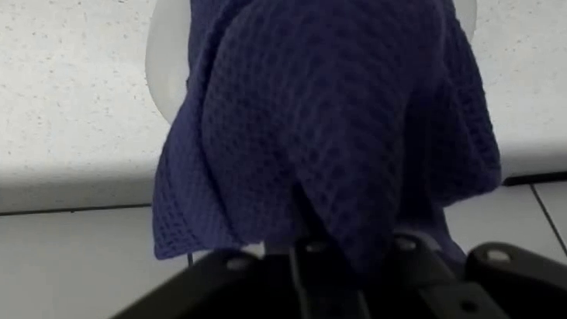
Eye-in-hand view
the spot at pixel [354, 137] observed depth: 126 millimetres
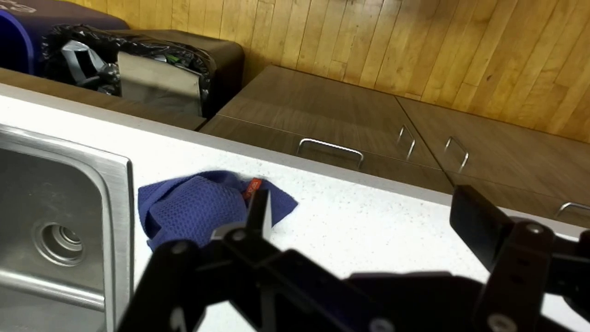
the spot at pixel [4, 262] observed depth: 680 millimetres
